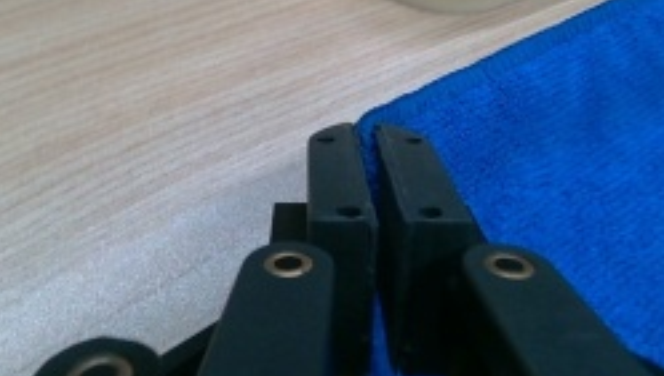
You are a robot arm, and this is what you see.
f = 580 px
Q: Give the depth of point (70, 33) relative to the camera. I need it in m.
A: 0.136 m
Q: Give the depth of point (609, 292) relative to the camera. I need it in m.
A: 0.106 m
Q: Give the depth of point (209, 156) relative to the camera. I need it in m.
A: 0.127 m
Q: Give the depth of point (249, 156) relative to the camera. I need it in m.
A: 0.129 m
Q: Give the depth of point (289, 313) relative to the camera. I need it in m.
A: 0.063 m
